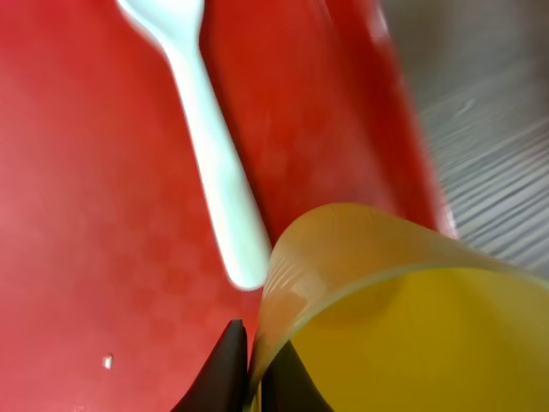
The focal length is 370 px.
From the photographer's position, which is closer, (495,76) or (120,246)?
(120,246)

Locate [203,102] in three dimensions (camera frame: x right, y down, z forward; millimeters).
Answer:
(-27, -39, 140)

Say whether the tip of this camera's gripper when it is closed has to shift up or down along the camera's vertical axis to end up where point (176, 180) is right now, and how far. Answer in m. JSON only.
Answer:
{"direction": "up", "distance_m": 0.045}

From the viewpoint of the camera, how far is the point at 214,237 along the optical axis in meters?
0.161

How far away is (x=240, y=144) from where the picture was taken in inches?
6.16

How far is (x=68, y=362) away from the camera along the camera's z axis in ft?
0.506

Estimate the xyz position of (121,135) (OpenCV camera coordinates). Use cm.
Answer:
(-6.0, -2.8, 14.4)

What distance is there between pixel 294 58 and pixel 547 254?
18.3 centimetres

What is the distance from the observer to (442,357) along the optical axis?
0.114 m

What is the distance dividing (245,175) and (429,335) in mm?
89

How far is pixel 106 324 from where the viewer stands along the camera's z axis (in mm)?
156

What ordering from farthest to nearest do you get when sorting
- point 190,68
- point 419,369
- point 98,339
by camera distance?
1. point 98,339
2. point 190,68
3. point 419,369

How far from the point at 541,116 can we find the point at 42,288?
0.829 feet

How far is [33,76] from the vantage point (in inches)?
5.21

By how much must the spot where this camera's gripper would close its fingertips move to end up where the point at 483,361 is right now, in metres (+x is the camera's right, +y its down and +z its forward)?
(0.064, 0.010, 0.012)

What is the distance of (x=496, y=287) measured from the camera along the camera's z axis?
0.109 meters

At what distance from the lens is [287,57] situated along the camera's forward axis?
15.5 cm

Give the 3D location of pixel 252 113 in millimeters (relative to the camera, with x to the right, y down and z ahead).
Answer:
(-10, -39, 156)

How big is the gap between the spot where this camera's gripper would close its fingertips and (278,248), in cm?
5.9

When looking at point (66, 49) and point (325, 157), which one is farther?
point (325, 157)

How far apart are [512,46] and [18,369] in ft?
0.888

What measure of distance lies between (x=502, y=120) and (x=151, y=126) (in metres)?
0.172

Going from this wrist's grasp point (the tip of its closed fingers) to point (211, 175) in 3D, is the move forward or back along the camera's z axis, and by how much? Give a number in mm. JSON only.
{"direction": "forward", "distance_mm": 53}

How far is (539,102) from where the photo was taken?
196 millimetres

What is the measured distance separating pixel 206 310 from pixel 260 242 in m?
0.040

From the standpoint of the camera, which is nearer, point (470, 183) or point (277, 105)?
point (277, 105)

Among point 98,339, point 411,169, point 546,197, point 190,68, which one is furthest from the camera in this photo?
point 546,197
